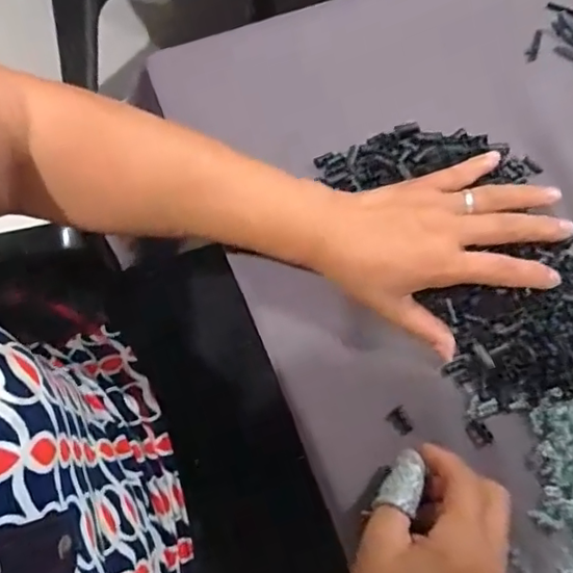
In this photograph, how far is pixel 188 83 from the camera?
506mm

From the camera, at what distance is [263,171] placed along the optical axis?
388 mm

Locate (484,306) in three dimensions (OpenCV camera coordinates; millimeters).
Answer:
(134, 13, 428)

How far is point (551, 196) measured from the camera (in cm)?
42.3

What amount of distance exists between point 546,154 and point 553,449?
25.1 cm

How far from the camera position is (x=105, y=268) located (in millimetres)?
549

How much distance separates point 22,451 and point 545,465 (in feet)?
1.101

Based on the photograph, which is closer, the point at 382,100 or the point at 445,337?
the point at 445,337

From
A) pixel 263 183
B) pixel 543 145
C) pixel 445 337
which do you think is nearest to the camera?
pixel 263 183

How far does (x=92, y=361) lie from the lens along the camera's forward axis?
0.482 m

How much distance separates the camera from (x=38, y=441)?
256mm

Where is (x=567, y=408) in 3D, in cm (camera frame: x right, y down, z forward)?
(18.9, 8.2, 43.2)

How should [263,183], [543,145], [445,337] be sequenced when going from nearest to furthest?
[263,183]
[445,337]
[543,145]

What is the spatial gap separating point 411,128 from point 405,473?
0.258 meters

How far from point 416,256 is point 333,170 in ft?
0.369

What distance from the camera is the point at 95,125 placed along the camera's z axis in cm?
32.5

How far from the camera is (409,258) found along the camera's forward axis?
1.304 feet

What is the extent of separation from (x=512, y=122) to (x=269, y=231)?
0.281 m

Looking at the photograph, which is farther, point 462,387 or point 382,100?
point 382,100

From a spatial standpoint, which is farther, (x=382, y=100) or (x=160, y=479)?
(x=382, y=100)

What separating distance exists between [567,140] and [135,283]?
0.405 meters

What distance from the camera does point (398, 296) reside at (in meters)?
0.412

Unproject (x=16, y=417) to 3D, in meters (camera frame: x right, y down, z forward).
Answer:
(-0.115, 0.056, 0.247)
